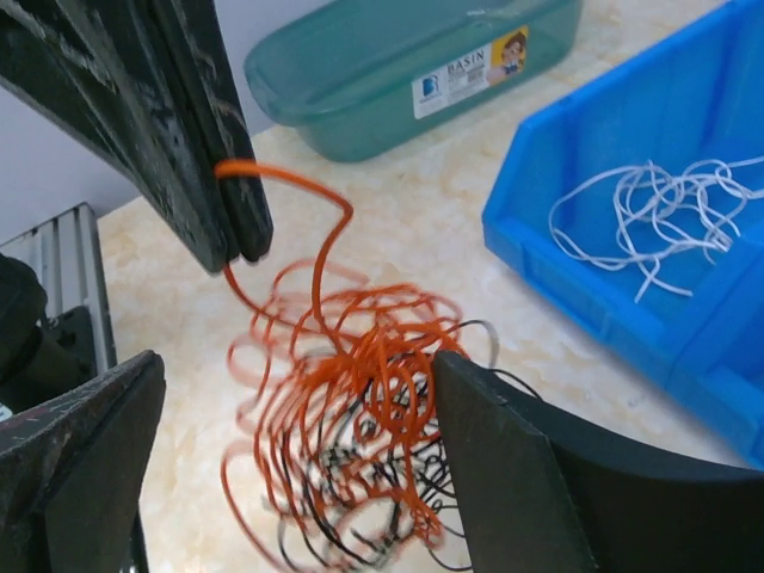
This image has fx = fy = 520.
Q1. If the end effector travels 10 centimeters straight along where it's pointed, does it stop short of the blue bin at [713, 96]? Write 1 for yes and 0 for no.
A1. 1

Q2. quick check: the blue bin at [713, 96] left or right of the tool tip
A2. Looks like right.

